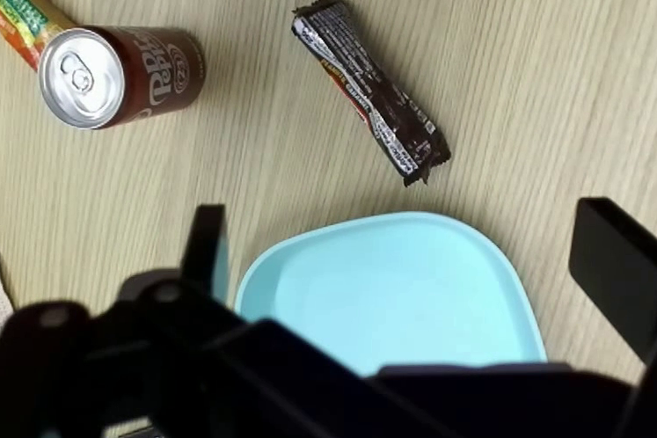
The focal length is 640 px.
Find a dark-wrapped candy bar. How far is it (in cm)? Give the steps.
Location: (372, 91)
Endpoints: (309, 4), (431, 169)
Size in the image = √((431 - 309)² + (169 - 4)²) = 205 px
Actual size ≈ 12.1 cm
Distance from the camera = focal length × actual size / size in the image = 640 × 12.1 / 205 = 37.8 cm
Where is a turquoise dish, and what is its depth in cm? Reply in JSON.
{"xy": [414, 294], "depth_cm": 41.7}
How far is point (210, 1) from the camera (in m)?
0.423
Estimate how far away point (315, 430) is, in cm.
7.5
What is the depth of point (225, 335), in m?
0.096
